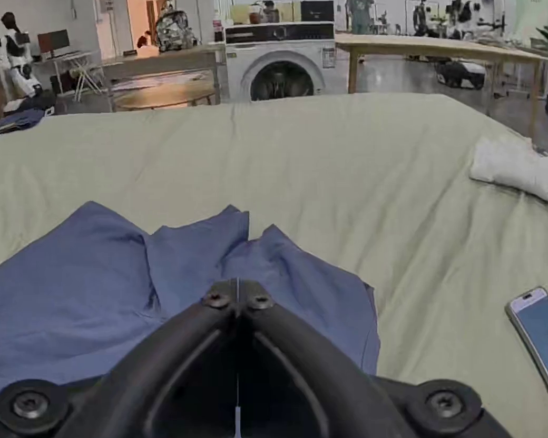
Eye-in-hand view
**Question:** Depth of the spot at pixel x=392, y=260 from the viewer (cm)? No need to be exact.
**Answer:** About 39 cm

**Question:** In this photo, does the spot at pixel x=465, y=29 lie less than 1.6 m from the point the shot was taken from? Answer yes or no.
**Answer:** No

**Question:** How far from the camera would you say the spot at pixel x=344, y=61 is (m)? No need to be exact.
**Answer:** About 1.46 m

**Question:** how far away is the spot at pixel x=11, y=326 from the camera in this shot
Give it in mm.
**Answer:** About 277 mm

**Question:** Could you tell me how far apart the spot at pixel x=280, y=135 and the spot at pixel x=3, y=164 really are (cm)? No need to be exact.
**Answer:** About 82 cm

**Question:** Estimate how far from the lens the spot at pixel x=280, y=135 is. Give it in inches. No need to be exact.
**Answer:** About 29 in

